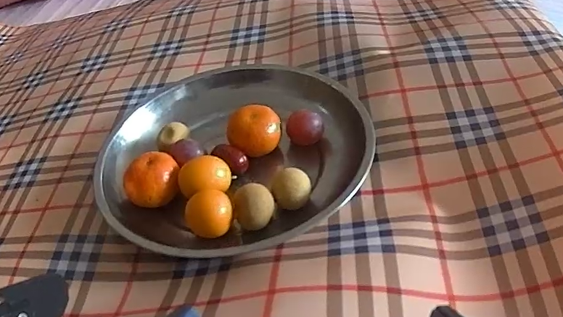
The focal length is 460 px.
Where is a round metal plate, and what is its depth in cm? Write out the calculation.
Pixel: (338, 164)
Edges: (94, 190), (373, 132)
Size in the image = sqrt((373 - 94)^2 + (190 - 132)^2) = 285 px
Actual size: about 20.7 cm
Distance = focal length * actual size / size in the image = 460 * 20.7 / 285 = 33.4 cm
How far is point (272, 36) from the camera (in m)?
0.481
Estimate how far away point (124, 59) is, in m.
0.498
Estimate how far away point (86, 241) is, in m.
0.302
